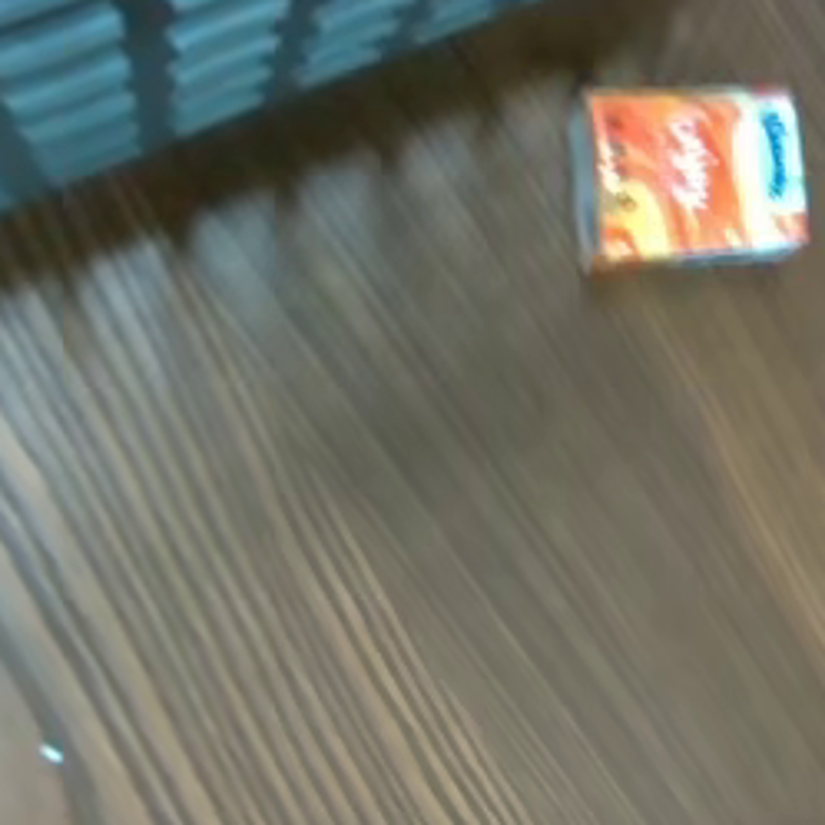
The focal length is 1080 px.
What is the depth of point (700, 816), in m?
0.381
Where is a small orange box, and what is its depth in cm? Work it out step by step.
Location: (690, 150)
Endpoints: (576, 181), (801, 171)
Apparent span = sqrt((801 - 576)**2 + (181 - 171)**2) = 225 px
True span ~ 7.6 cm
Depth = focal length * true span / apparent span = 1080 * 7.6 / 225 = 36.5 cm
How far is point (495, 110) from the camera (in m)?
0.359
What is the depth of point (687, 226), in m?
0.348
